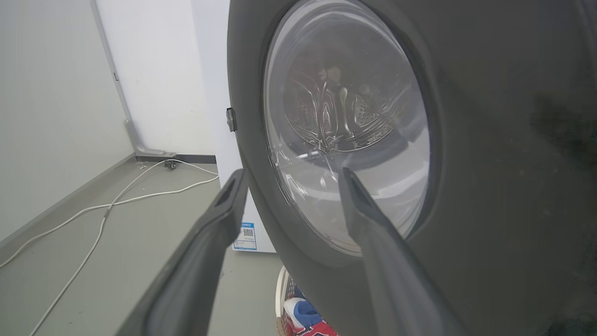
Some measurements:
A string stretched from pixel (124,280) to pixel (137,172) would measure 26.9 in.
From the viewpoint of this photo, pixel (112,228) is 32.4 in away.
The distance between the lens and pixel (92,107) is 37.2 in.
In camera coordinates, pixel (134,107) has a depth of 43.7 in.
The depth of pixel (124,280) is 25.1 in.
